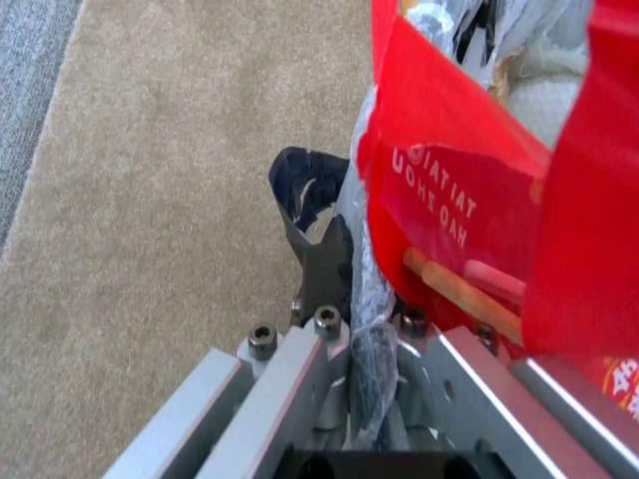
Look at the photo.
<question>Which object has the greater depth, the spot at <141, 120> or the spot at <275, 410>?</question>
<answer>The spot at <141, 120>.</answer>
<question>Of the spot at <202, 435> and the spot at <100, 336>, which sits deeper in the scene?</question>
<answer>The spot at <100, 336>.</answer>
<question>In terms of distance from the camera, does the spot at <180, 96> exceed the spot at <204, 382>? Reply YES or NO.</question>
<answer>YES.</answer>
<question>Find the distance between the spot at <409, 219> and the camera.</question>
<answer>Roughly 10.7 cm.</answer>
